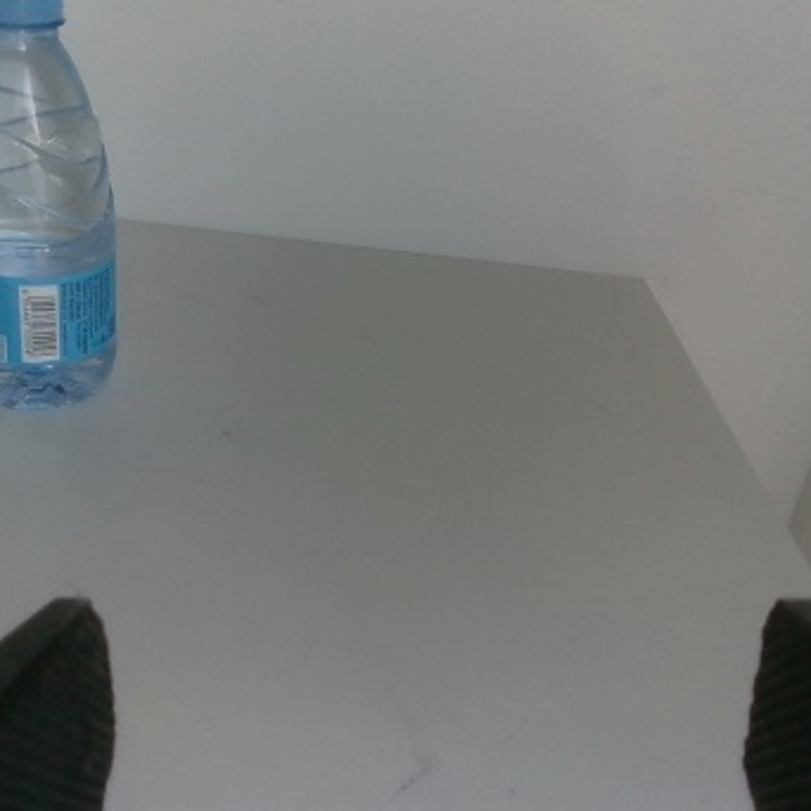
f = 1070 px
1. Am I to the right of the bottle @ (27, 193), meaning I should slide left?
yes
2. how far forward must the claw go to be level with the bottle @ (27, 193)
Roughly 30.2 cm.
